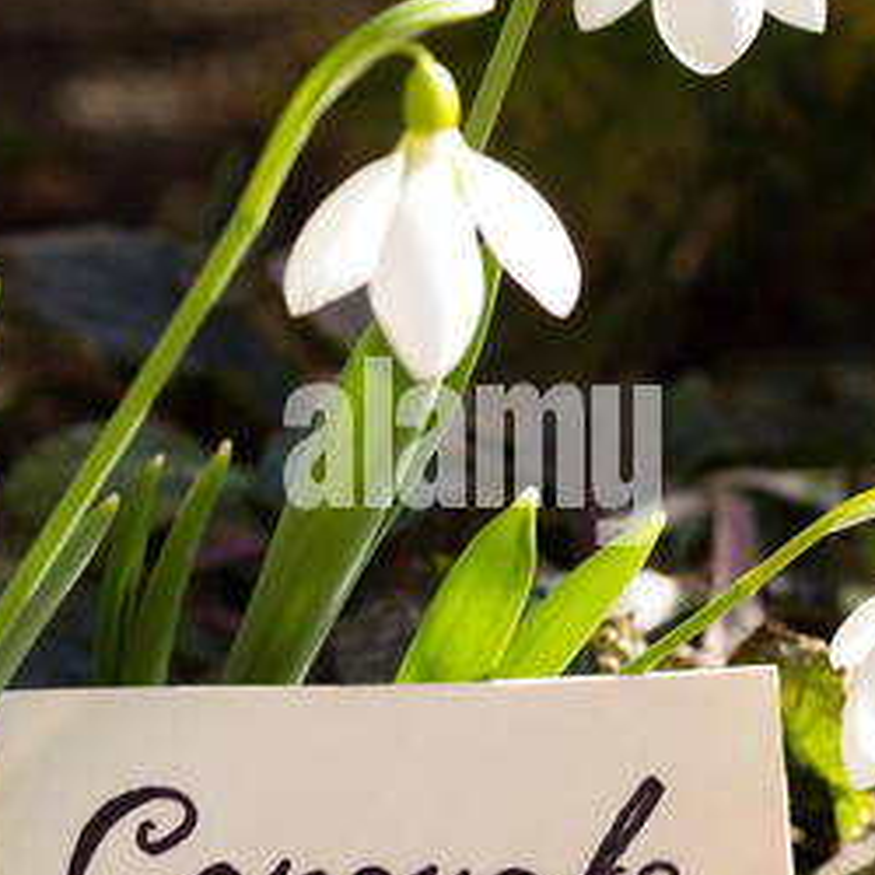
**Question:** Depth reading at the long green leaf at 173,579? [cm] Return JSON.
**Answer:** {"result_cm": 36.0}

